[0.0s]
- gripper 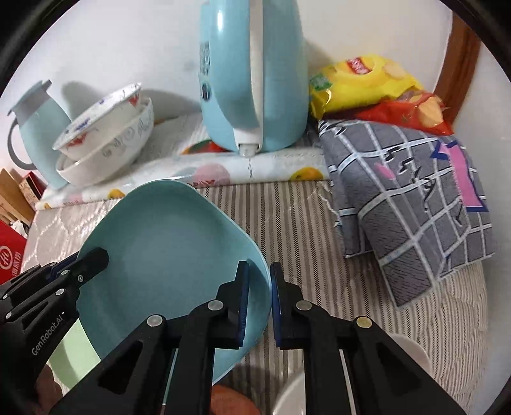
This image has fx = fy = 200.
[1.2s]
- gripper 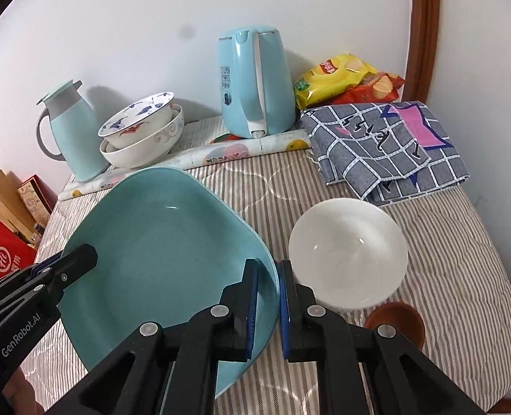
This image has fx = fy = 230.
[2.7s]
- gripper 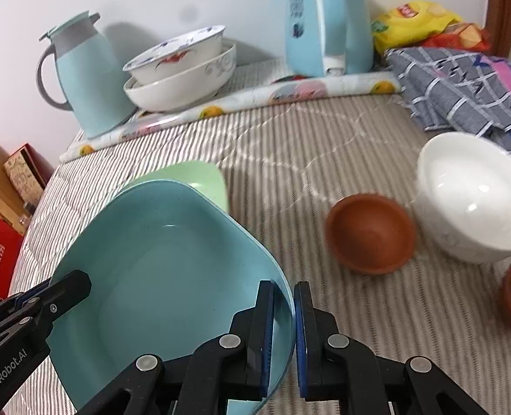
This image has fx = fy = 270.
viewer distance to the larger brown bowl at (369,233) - 20.2cm
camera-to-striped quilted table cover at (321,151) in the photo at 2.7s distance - 28.5cm
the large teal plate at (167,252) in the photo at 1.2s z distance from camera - 14.5cm
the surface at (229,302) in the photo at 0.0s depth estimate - 8.0cm
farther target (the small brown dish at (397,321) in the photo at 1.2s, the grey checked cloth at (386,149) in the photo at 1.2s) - The grey checked cloth
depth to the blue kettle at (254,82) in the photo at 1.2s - 28.4cm
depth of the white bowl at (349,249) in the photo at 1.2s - 24.4cm
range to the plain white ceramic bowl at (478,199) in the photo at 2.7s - 18.3cm
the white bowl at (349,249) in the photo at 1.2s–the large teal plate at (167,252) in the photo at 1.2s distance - 19.5cm
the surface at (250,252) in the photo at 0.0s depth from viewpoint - 11.5cm
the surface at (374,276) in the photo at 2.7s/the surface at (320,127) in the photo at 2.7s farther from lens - The surface at (320,127) in the photo at 2.7s
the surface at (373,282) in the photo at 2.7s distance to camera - 18.8cm
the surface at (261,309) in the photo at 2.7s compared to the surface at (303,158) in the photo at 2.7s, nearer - The surface at (261,309) in the photo at 2.7s
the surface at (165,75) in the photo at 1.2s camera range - 43.0cm
